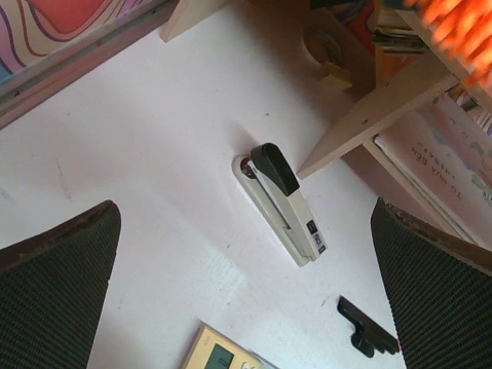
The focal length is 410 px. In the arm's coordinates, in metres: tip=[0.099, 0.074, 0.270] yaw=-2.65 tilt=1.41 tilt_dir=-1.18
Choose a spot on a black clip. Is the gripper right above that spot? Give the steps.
Black clip: pixel (369, 338)
Spot straight below the gripper: (89, 309)
Offset right in the image ≈ 0.316 m
Offset up in the image ≈ -0.011 m
Image right, in the arm's axes = (cos(yaw), sin(yaw)) = (cos(-2.65), sin(-2.65)) = (-0.882, -0.472)
Image up, in the arm's axes = (-sin(yaw), cos(yaw)) = (0.472, -0.882)
Move = offset right · image right + offset up · image up = 0.316 · (-0.882, -0.472) + (-0.011) · (0.472, -0.882) = (-0.284, -0.139) m
Goal = tip + move = (0.099, 0.074) + (-0.284, -0.139) = (-0.185, -0.065) m
Length of the move = √((-0.284)² + (-0.139)²) = 0.316 m
Lined up (within 0.02 m)? 0.316 ≥ 0.02, so no
